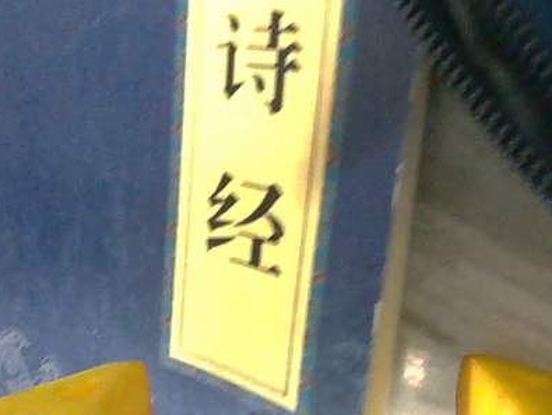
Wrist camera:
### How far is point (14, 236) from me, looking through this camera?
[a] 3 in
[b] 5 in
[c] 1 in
[b]

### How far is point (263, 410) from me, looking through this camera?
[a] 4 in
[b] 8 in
[a]

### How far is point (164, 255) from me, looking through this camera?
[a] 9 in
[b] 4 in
[b]

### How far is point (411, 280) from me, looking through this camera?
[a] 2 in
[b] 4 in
[b]

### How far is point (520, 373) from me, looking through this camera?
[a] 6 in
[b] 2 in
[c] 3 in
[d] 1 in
[c]

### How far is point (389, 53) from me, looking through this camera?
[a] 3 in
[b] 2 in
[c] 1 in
[a]

